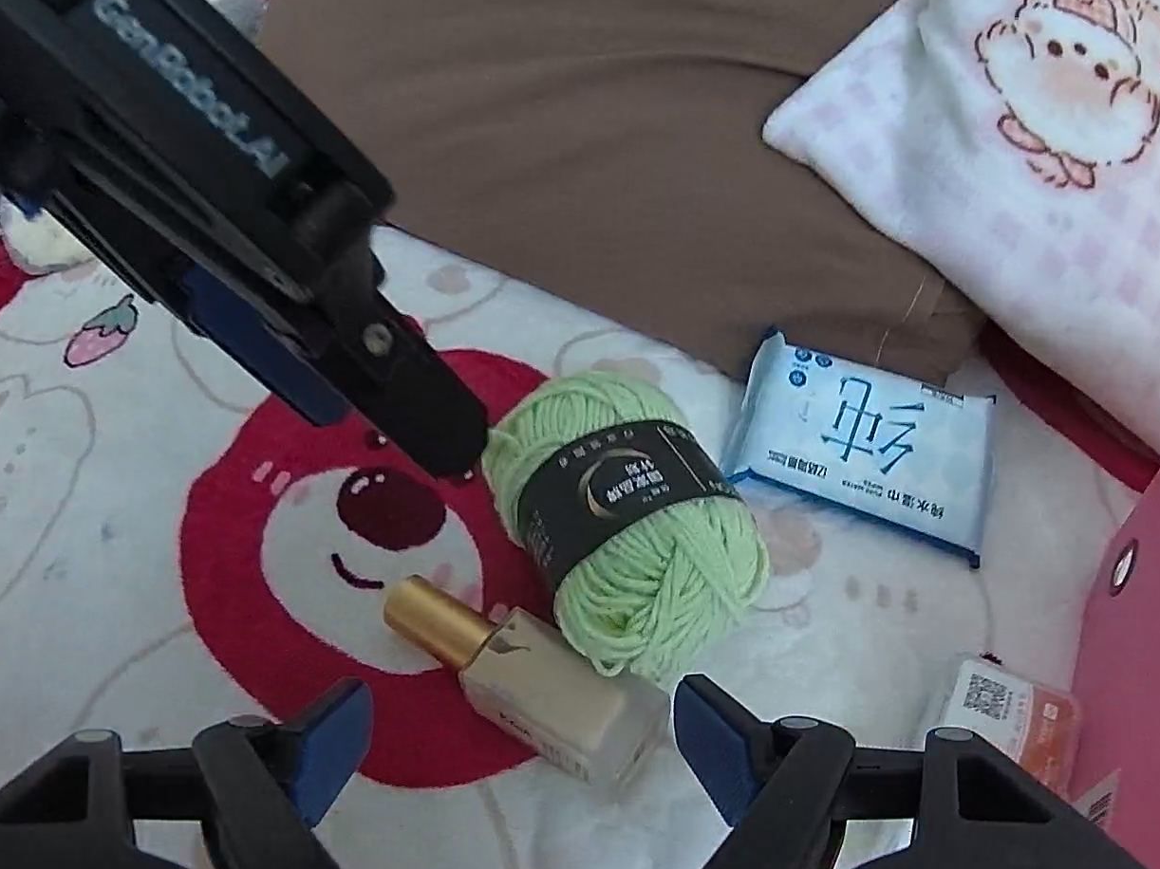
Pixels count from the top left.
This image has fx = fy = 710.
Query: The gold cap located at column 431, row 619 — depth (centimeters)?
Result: Its depth is about 26 cm.
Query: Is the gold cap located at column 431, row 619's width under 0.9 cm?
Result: no
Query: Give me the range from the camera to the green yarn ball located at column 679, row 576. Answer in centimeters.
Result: About 21 cm from the camera.
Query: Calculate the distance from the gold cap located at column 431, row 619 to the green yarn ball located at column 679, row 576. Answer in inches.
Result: 4 in or so.
